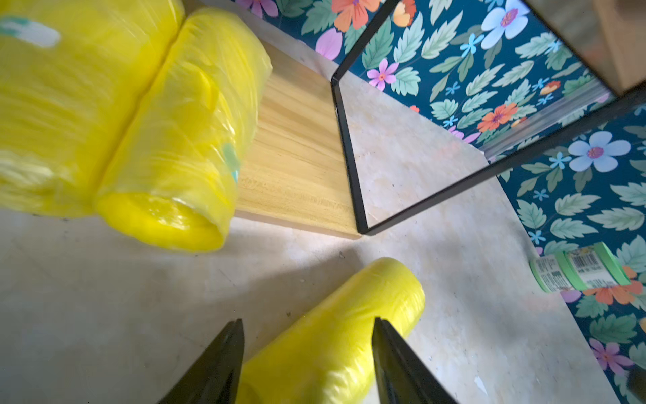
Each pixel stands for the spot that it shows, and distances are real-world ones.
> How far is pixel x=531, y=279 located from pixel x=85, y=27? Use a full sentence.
The direct distance between pixel x=531, y=279 and pixel x=85, y=27 works out to 65.2 cm.
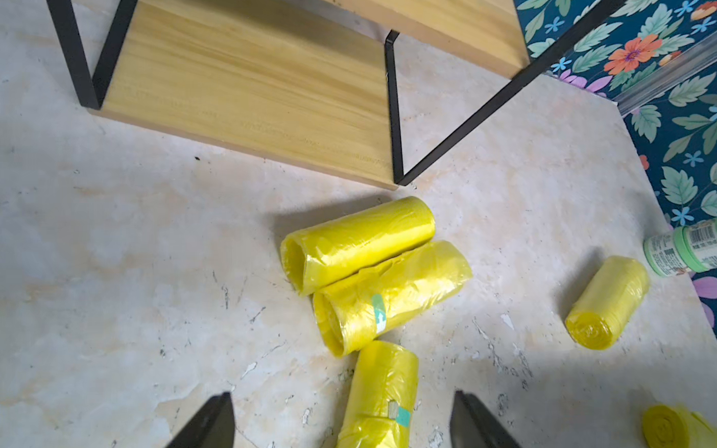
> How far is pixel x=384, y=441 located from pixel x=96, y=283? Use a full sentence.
The direct distance between pixel x=384, y=441 and pixel x=96, y=283 works out to 22.5 cm.
